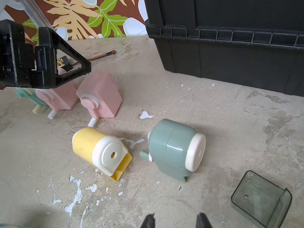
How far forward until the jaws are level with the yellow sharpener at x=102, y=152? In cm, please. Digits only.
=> 12.7
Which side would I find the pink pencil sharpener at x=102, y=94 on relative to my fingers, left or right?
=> left
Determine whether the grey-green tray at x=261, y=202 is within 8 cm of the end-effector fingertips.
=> No
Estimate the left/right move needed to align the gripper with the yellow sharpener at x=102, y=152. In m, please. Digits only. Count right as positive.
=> -0.100
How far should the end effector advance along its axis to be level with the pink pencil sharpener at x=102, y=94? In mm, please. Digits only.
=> 262
